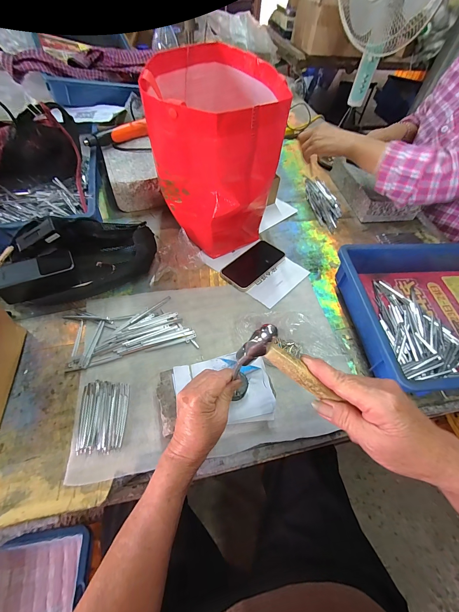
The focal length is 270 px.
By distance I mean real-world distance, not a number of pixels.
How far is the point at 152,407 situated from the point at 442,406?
0.446 meters

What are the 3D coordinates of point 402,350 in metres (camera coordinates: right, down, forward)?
(0.297, 0.076, 0.460)

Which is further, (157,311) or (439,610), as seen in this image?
(439,610)

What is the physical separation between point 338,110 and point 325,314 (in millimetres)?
1798

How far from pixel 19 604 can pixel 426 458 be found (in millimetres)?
690

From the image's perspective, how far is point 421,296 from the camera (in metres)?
0.552

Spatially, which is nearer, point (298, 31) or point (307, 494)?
point (307, 494)

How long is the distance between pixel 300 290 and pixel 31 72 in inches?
34.73

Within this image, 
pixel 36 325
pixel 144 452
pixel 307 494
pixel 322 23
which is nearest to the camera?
pixel 144 452

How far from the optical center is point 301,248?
2.038ft

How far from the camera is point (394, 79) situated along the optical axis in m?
1.693

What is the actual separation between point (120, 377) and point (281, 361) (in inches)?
11.43

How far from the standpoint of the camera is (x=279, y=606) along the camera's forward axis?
0.984 ft

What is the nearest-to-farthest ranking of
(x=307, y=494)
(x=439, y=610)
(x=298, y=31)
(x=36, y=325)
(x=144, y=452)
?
(x=144, y=452) < (x=307, y=494) < (x=36, y=325) < (x=439, y=610) < (x=298, y=31)

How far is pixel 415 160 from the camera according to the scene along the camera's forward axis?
51.9 cm

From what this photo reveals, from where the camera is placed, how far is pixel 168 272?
55.0 cm

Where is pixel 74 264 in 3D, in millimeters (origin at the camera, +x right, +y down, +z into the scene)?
(-294, -79, 510)

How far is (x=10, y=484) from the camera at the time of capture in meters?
0.343

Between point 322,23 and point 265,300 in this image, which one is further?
point 322,23

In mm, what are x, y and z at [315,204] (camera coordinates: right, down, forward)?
(226, -268, 705)

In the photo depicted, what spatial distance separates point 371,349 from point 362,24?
3.743 feet

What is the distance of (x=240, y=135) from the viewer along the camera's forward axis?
391 mm

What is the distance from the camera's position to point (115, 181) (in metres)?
0.588
